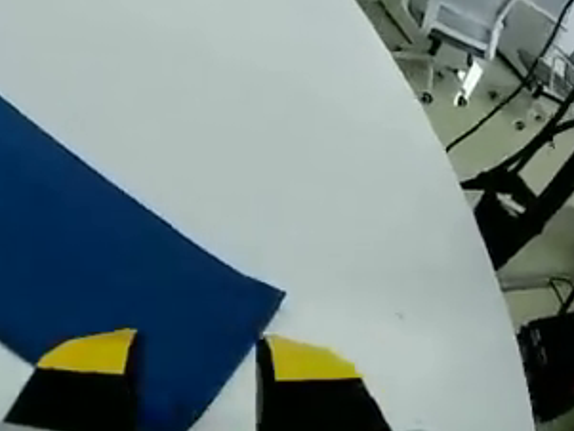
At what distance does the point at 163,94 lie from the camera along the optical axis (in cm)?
25.3

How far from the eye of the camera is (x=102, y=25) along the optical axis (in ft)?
0.953

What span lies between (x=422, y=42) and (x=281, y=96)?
2610 mm

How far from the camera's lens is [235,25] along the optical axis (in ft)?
1.167

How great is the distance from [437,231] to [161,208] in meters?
0.171

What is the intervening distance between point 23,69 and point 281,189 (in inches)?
7.86

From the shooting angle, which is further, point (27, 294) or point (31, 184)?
point (31, 184)

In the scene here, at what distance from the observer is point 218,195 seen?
0.700 ft

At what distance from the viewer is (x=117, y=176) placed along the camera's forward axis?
0.198m

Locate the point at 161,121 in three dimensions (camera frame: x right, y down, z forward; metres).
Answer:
(-0.077, -0.058, 0.236)

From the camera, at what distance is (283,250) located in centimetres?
20.4

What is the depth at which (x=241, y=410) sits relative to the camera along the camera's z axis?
0.147 meters

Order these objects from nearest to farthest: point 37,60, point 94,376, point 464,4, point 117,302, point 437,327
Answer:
point 94,376, point 117,302, point 437,327, point 37,60, point 464,4

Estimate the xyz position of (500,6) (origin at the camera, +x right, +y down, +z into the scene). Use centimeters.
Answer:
(130.1, -108.4, 185.1)

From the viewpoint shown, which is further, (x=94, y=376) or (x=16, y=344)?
(x=16, y=344)

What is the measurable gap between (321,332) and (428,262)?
3.45 inches

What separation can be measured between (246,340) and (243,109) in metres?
0.163

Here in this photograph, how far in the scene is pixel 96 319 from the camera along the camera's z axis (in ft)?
0.483

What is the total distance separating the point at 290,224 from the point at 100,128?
125 millimetres

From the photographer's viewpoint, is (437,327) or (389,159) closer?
(437,327)

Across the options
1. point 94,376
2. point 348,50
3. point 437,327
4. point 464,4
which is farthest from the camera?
point 464,4

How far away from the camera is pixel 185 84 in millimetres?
269

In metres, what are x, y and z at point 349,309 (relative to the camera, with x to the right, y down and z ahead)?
(0.032, 0.046, 0.193)
